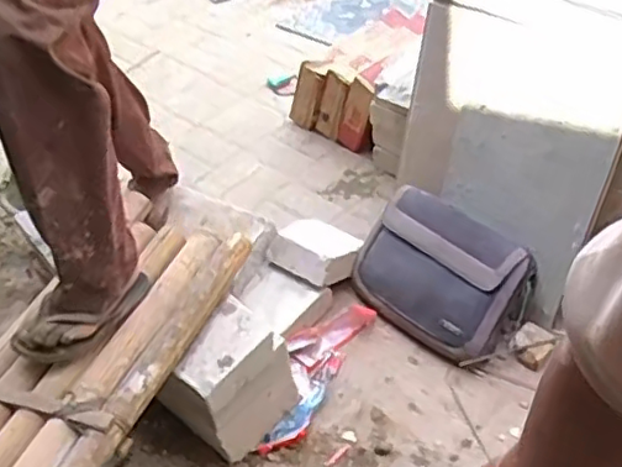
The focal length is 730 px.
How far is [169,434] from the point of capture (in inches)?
59.21

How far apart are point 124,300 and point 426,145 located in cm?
87.0

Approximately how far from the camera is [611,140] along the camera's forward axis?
137.5 centimetres

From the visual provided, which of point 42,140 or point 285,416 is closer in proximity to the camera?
point 42,140

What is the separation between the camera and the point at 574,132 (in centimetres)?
141.7

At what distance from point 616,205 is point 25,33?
3.824 feet

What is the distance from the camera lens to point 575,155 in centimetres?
142.4

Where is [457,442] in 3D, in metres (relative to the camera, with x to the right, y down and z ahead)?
(0.290, 0.414, 1.449)

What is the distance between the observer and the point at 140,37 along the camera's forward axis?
255.4 centimetres

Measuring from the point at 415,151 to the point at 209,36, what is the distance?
1129 millimetres

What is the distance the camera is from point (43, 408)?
3.749ft

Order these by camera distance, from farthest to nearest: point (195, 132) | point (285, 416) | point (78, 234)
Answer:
point (195, 132) > point (285, 416) > point (78, 234)

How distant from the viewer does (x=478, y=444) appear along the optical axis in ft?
4.739

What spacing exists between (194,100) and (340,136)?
1.808ft

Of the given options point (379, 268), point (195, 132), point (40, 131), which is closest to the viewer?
point (40, 131)

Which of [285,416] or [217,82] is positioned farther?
[217,82]

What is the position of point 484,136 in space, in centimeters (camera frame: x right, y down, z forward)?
(36.1, -20.2, 152.3)

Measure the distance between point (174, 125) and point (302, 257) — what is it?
85.7 centimetres

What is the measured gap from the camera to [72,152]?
40.15 inches

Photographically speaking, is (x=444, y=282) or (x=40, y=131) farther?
(x=444, y=282)

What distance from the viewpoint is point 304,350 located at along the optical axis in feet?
5.294

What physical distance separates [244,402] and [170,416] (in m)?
0.221

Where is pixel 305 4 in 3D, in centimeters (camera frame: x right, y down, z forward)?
(-2.0, -85.5, 274.7)
